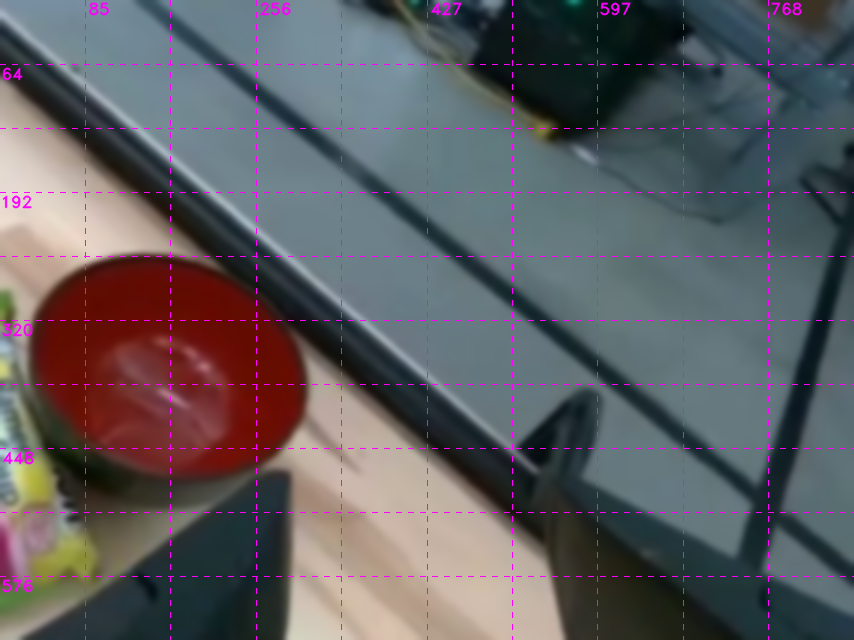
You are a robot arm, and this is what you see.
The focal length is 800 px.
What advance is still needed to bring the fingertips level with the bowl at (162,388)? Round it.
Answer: 0.23 m forward.
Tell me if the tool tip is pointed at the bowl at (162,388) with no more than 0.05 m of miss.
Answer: no
